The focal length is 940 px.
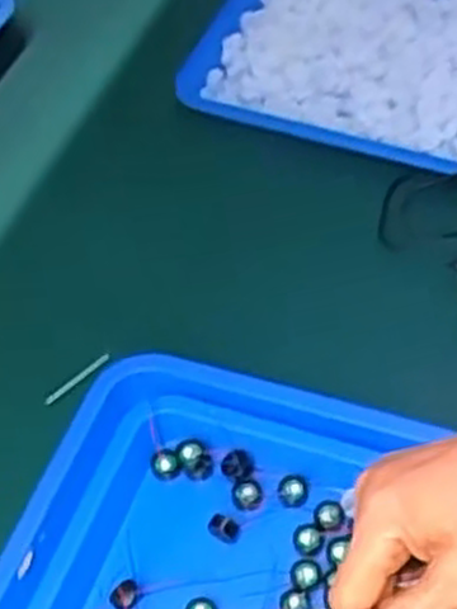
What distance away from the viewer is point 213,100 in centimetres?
86.3

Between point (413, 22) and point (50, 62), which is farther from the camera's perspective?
point (50, 62)

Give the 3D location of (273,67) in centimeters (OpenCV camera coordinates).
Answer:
(4.2, -20.6, 86.2)

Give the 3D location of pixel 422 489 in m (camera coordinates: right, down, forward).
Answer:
(0.079, 0.075, 0.372)

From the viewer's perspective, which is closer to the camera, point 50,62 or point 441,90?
point 441,90

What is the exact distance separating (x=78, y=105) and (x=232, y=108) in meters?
0.219

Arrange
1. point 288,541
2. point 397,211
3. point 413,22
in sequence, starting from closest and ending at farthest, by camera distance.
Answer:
point 288,541 < point 397,211 < point 413,22

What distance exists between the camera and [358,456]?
0.644 meters

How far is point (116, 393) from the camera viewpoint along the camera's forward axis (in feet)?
2.284

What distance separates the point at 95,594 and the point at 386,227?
0.375 meters

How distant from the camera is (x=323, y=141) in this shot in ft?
2.721

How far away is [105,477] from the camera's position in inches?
25.82

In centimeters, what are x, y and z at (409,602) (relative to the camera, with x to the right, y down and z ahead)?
(7.5, 12.3, 37.3)

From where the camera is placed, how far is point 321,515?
2.058 ft

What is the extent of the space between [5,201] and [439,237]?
16.89 inches

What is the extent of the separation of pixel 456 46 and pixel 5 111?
1.387 feet

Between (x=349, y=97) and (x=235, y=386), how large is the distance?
29.9cm

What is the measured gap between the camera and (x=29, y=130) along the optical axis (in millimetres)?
961

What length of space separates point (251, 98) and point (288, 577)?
445 mm

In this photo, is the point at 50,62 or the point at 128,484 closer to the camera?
the point at 128,484

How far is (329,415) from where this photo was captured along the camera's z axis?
662mm

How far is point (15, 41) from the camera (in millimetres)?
941

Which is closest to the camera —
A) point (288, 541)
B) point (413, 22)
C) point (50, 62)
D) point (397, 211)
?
point (288, 541)
